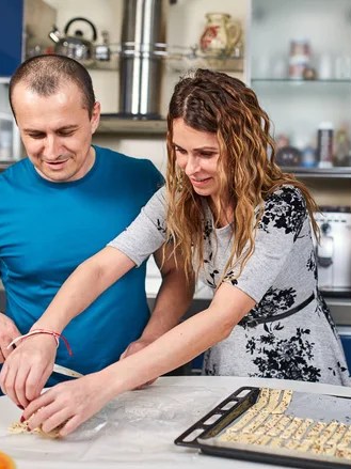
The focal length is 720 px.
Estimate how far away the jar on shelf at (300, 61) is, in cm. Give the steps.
Opposite edges: (299, 39), (299, 79)
True size ≈ 16.4 cm
Apparent size = 79 - 39 = 40 px
Distance from the camera = focal length · true size / apparent size = 720 · 16.4 / 40 = 295.2 cm
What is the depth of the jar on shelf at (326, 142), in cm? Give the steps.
Opposite edges: (325, 121), (324, 168)
True size ≈ 19.0 cm
Apparent size = √((325 - 324)² + (168 - 121)²) = 47 px
Distance from the camera = focal length · true size / apparent size = 720 · 19.0 / 47 = 291.1 cm
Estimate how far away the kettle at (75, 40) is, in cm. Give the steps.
Opposite edges: (48, 36), (98, 36)
True size ≈ 20.1 cm
Apparent size = 98 - 48 = 50 px
Distance from the camera = focal length · true size / apparent size = 720 · 20.1 / 50 = 289.4 cm
